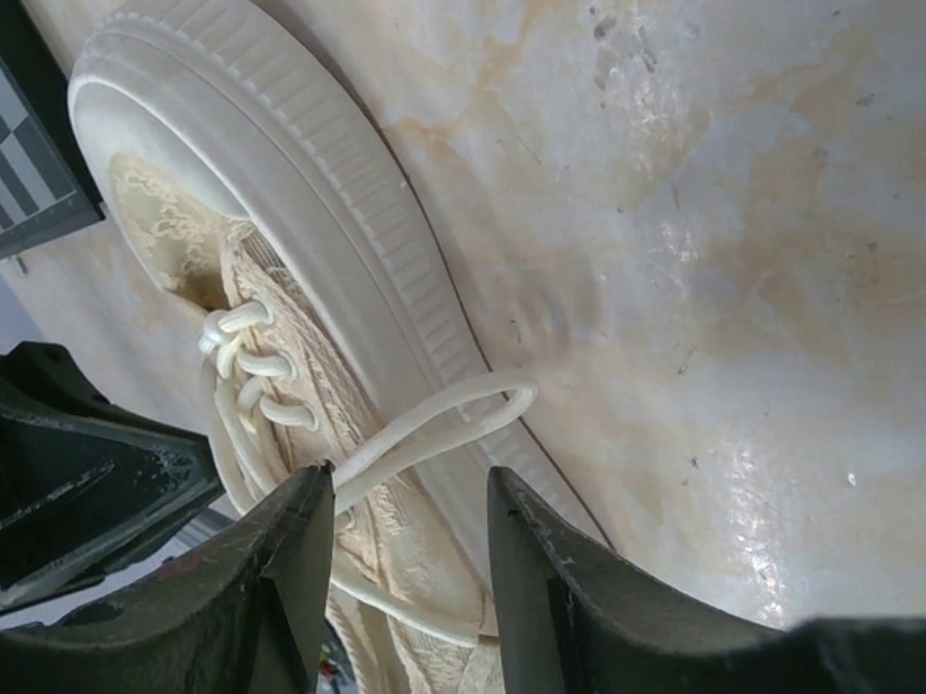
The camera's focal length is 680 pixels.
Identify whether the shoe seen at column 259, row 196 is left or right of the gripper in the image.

With respect to the fingers, the shoe seen at column 259, row 196 is located on the left.

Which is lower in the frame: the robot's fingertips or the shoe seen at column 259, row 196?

In the frame, the robot's fingertips appear lower than the shoe seen at column 259, row 196.

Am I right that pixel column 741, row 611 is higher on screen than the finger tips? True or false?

False.

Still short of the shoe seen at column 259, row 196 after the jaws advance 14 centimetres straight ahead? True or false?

false

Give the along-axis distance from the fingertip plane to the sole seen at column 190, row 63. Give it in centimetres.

The approach depth from the fingertips to the sole seen at column 190, row 63 is about 8.2 centimetres.

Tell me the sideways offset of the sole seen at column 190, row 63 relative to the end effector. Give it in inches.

Laterally, the sole seen at column 190, row 63 lies away from the gripper tips by 2.0 inches left.

